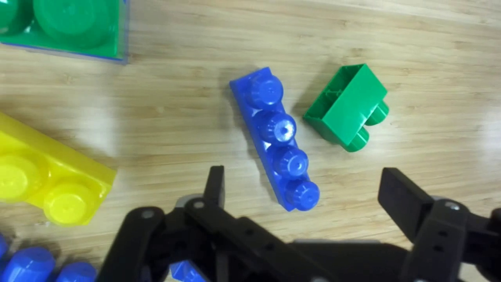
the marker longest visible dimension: No marker visible
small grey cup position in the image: Small grey cup not visible
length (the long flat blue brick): 0.125m
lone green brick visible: YES
